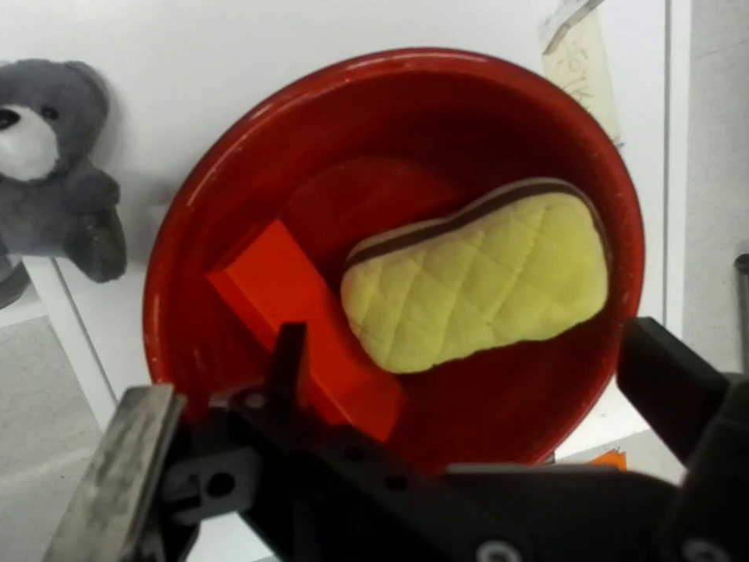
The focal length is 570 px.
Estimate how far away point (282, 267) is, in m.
0.192
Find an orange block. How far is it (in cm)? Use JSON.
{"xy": [268, 283], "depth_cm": 18.8}
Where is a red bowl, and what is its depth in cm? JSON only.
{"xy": [411, 127], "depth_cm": 19.6}
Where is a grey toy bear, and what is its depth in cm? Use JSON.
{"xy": [30, 104], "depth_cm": 15.5}
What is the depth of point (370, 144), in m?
0.203
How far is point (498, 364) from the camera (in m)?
0.220
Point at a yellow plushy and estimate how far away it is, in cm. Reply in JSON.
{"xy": [480, 279], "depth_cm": 17.4}
